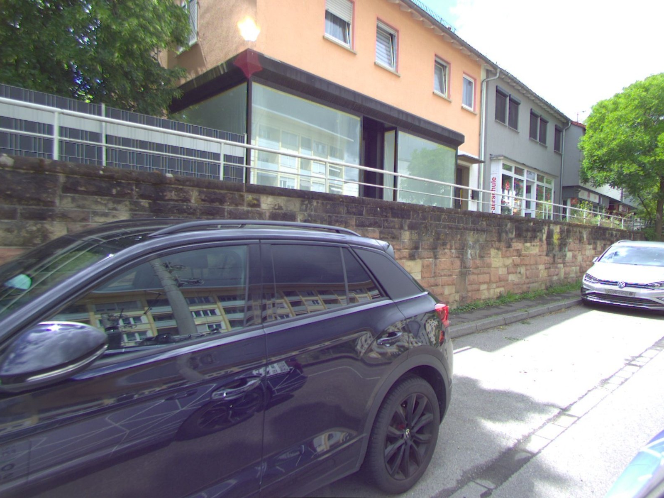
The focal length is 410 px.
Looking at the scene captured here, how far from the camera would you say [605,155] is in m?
17.4

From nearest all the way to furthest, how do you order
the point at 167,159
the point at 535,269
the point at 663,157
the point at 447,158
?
the point at 167,159, the point at 535,269, the point at 447,158, the point at 663,157

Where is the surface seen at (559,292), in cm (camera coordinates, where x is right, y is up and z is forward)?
(581, -107, 1068)

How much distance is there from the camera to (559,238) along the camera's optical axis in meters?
11.1

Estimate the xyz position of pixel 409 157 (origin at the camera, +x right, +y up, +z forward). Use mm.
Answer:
(2242, 2539, 11935)

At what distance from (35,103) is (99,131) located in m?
2.92

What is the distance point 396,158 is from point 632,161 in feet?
37.6

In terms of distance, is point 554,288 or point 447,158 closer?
point 554,288

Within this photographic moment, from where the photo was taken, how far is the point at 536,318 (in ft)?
25.5

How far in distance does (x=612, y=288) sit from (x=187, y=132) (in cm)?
934

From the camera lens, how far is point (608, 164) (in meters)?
17.9

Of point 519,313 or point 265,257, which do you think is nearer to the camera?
point 265,257

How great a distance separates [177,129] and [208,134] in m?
0.33

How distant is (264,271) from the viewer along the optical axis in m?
3.37

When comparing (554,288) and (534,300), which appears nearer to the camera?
(534,300)

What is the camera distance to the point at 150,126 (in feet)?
13.3

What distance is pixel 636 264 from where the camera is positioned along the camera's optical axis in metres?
9.35

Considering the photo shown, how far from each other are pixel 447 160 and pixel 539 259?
4659 millimetres

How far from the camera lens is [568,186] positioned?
76.9ft

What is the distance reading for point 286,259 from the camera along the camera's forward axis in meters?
1.99

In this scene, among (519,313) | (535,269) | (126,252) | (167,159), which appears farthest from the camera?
(535,269)

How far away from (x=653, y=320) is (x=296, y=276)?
836cm

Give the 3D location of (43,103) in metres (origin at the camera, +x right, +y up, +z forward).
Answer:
(-2.46, 1.19, 3.44)
